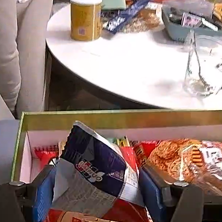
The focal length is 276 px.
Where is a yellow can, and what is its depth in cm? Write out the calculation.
Position in the image: (84, 15)
Endpoints: (70, 17), (101, 17)
Apparent size = 101 − 70 = 31 px
Actual size ≈ 8.0 cm
Depth = focal length × actual size ÷ apparent size = 276 × 8.0 ÷ 31 = 71.2 cm
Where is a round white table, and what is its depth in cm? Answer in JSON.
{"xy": [150, 71], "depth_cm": 62.9}
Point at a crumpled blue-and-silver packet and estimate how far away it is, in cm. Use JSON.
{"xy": [96, 174], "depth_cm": 12.6}
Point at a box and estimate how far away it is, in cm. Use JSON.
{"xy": [133, 119], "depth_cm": 26.9}
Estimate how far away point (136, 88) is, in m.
0.572
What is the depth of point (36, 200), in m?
0.102
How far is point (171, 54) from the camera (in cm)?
68.9
